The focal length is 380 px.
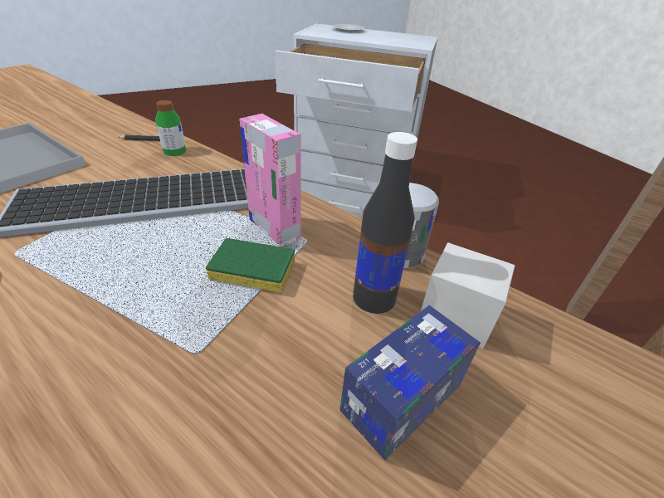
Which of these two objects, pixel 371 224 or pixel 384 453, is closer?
pixel 384 453

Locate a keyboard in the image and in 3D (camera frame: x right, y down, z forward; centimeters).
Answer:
[122, 201], at (-35.9, -8.2, 65.0)

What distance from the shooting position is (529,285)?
166.2 centimetres

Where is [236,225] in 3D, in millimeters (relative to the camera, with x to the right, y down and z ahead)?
(-161, -40, 638)

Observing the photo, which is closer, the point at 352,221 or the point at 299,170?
the point at 299,170

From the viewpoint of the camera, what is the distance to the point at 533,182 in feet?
7.927

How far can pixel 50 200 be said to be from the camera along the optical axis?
2.101 ft

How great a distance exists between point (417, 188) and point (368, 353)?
0.280 meters

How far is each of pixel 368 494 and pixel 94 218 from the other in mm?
565

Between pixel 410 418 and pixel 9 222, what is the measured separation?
652 millimetres

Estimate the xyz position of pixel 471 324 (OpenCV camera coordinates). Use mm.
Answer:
(168, 91, 457)

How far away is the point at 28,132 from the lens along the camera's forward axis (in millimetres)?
874

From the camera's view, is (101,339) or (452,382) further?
(101,339)

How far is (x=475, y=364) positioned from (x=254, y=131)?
1.359ft

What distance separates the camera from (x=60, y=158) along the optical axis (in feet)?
2.579

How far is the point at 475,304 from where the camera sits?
43.8cm

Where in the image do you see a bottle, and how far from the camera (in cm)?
(386, 229), 41.9 cm

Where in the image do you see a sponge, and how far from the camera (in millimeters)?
(251, 265), 527 millimeters

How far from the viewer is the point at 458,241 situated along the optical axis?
1.881 m

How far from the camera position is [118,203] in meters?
0.643
